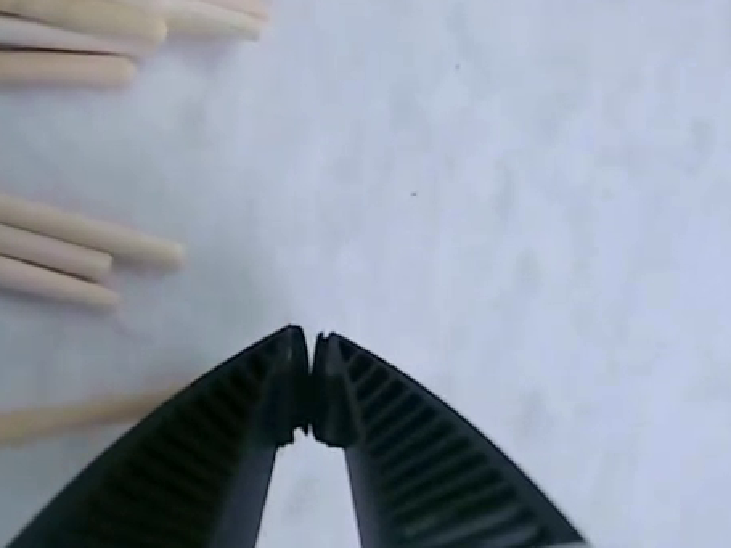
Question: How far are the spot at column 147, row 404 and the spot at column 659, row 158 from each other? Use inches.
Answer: About 5.7 inches apart.

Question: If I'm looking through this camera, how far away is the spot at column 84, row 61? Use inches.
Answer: Around 5.9 inches.

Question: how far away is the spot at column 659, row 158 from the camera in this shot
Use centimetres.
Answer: 19.7 centimetres or so.

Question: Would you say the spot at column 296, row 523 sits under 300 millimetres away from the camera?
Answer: yes

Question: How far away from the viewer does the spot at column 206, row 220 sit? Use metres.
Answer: The depth is 0.162 metres.

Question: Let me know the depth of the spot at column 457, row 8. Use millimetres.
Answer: 182 millimetres from the camera.

